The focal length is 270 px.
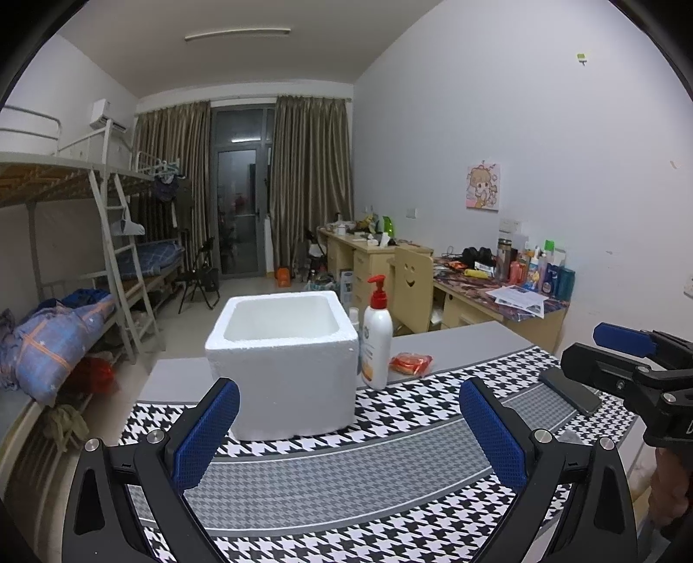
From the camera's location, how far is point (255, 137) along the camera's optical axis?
125.85 inches

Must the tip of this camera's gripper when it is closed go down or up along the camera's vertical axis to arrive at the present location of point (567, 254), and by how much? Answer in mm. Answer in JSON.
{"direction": "up", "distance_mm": 263}

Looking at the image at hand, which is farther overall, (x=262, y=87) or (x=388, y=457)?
(x=262, y=87)

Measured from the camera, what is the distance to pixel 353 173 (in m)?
3.617

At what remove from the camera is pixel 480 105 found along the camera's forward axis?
1.238 metres

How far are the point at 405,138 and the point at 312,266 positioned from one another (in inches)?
73.17

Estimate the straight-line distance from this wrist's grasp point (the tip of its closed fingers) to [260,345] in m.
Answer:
0.175

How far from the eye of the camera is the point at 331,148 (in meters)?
3.428

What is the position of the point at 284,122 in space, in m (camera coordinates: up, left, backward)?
(2.542, 0.909, -3.083)

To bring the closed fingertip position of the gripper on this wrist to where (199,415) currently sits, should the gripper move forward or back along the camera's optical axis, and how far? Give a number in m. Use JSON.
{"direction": "back", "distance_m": 0.054}

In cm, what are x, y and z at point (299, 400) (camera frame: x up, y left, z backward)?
(-12.3, 6.1, -31.4)

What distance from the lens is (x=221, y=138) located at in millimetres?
3034

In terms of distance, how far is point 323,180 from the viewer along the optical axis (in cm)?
356.5

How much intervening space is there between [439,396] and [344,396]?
0.662 feet

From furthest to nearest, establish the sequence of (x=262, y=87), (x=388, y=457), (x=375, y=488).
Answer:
(x=262, y=87), (x=388, y=457), (x=375, y=488)

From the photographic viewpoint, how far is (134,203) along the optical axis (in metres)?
2.720

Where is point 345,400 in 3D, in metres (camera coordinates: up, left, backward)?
(-0.129, 0.003, -0.332)

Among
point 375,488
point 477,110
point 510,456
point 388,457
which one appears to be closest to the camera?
point 510,456

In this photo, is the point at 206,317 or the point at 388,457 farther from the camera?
the point at 206,317

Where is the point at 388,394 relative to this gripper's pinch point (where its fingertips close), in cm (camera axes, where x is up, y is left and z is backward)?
(-12.7, -7.1, -31.3)

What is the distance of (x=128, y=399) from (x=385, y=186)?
306.6 centimetres

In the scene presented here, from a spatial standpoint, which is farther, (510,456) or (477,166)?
(477,166)

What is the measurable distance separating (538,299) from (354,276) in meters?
1.576

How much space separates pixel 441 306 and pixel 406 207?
4.780 ft

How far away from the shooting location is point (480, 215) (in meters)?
1.513

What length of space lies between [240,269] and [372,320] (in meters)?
3.808

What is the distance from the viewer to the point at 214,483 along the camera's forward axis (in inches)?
9.68
